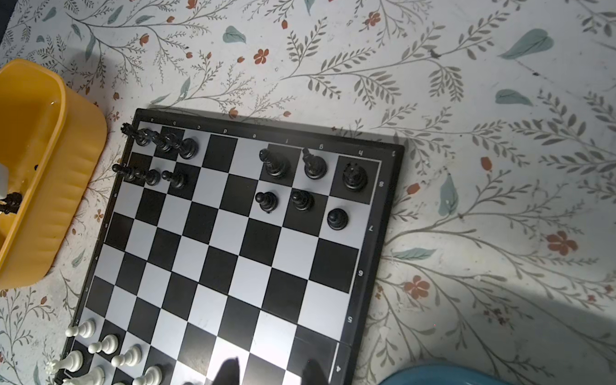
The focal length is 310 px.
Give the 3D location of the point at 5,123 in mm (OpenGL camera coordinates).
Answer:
(-393, 83, -354)

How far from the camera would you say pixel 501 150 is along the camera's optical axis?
237 millimetres

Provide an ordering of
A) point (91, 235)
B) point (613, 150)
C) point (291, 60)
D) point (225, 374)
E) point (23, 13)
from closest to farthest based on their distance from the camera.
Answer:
1. point (225, 374)
2. point (613, 150)
3. point (291, 60)
4. point (91, 235)
5. point (23, 13)

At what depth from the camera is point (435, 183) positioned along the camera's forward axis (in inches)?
9.57

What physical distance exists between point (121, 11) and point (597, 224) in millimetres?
521

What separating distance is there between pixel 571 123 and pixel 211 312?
0.292 meters

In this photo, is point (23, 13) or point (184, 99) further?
point (23, 13)

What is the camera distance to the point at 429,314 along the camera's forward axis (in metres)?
0.226

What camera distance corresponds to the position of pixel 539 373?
20.5cm

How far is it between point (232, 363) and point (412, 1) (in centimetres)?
29.6

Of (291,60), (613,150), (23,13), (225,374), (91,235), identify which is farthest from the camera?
(23,13)

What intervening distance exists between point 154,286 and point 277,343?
0.424 feet

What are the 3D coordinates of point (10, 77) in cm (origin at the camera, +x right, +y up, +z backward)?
(-36.5, 13.2, -33.7)

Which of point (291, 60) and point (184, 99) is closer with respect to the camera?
point (291, 60)

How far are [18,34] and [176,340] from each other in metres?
0.545

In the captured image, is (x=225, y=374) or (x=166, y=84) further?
(x=166, y=84)

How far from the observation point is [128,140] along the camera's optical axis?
319 mm

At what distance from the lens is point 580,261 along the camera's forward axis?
21.2 centimetres

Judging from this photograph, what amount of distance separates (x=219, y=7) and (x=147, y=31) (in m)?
0.103

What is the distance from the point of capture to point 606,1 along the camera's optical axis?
0.240m

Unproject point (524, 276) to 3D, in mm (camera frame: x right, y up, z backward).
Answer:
(139, -52, -217)

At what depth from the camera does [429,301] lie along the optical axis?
228 millimetres

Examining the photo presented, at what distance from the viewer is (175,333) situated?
0.256 metres
